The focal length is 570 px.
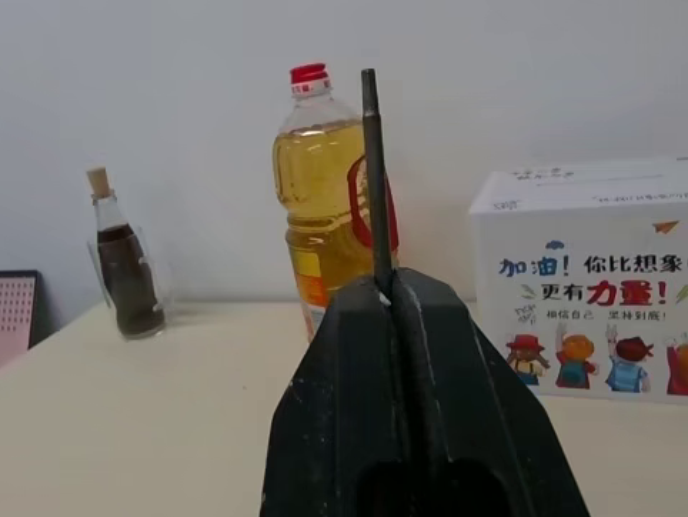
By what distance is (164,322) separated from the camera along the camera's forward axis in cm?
68.0

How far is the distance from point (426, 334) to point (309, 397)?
17 mm

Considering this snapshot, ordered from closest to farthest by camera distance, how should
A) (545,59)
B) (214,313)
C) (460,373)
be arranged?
(460,373), (545,59), (214,313)

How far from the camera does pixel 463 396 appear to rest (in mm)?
66

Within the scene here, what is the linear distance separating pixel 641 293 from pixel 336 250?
0.232 m

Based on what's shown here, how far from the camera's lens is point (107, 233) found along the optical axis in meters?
0.624

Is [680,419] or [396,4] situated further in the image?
[396,4]

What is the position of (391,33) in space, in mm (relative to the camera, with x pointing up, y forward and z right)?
(215, 531, 46)

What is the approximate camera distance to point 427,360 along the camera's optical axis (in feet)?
0.232

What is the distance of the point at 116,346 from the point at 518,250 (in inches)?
18.81

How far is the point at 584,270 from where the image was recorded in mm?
387

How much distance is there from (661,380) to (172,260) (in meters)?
0.565

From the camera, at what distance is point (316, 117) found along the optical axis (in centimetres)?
46.6

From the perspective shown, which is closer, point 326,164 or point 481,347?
point 481,347

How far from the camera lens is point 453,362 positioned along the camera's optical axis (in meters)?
0.070

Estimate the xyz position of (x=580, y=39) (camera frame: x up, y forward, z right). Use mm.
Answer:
(189, 482, 204)

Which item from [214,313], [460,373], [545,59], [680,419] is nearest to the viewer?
[460,373]

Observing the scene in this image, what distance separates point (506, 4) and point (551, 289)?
26.1 centimetres

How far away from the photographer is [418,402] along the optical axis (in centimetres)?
6.9

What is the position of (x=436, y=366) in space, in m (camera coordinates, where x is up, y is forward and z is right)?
(-0.013, 0.069, 0.011)

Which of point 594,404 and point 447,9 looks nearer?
point 594,404

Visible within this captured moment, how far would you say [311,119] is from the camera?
467 mm
